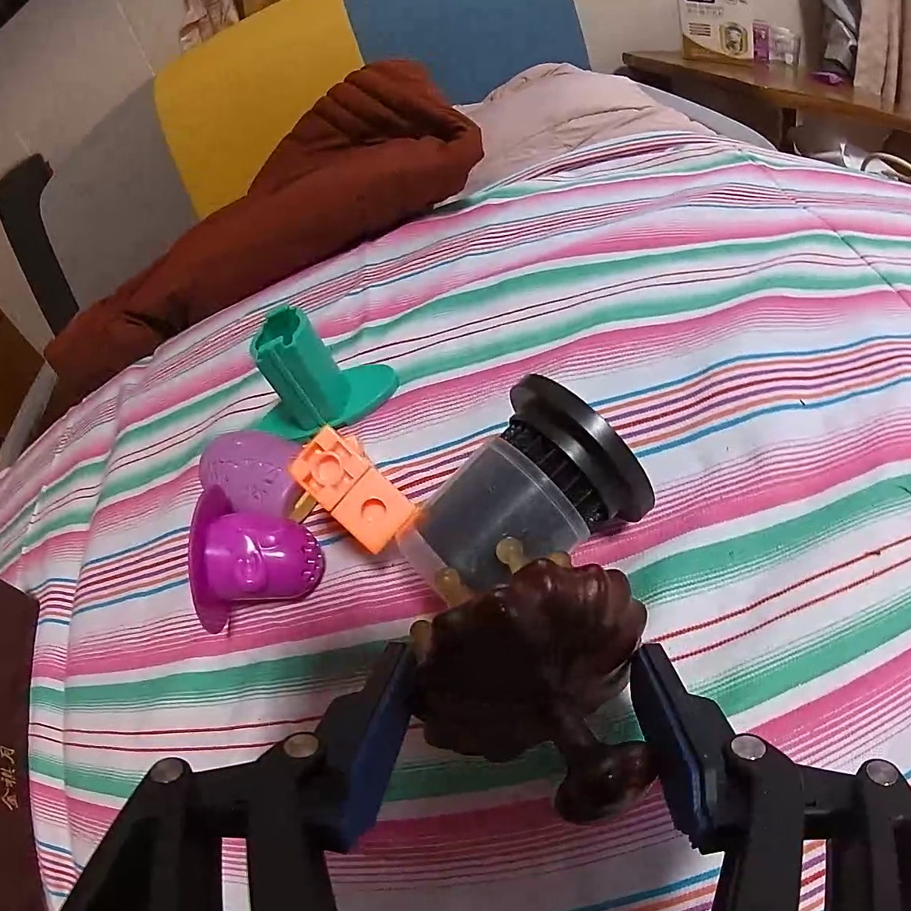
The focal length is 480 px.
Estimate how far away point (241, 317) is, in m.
0.279
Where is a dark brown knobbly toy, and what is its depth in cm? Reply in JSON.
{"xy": [527, 657], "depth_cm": 9.5}
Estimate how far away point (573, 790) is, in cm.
8.7
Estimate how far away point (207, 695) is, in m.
0.152
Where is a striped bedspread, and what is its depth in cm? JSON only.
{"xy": [886, 552], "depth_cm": 13.6}
